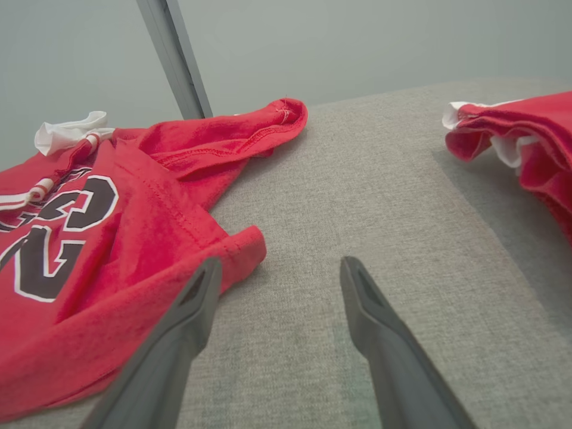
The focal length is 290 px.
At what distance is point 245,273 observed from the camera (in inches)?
5.45

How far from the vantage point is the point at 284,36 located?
1.818 ft

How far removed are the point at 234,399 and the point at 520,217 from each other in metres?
0.17

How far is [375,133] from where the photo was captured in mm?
253

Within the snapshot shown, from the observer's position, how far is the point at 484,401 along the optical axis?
9.2 centimetres

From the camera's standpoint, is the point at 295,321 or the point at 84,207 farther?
the point at 84,207

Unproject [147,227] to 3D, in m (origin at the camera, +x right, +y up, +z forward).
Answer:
(-0.072, -0.007, 0.149)

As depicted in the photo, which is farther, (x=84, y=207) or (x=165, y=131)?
(x=165, y=131)

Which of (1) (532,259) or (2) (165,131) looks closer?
(1) (532,259)

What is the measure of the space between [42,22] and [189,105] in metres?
0.28

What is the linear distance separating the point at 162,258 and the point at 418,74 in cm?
63.9

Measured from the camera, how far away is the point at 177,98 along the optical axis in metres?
0.61

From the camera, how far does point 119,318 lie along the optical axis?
4.34 inches

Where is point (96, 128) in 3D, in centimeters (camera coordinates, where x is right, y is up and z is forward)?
(-20.8, 9.5, 32.0)

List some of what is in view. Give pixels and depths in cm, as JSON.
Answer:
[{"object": "garment", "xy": [43, 250], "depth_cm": 17.1}]

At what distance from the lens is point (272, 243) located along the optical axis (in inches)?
6.42

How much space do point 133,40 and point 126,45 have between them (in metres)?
0.02

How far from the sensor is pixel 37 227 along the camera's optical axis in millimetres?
183
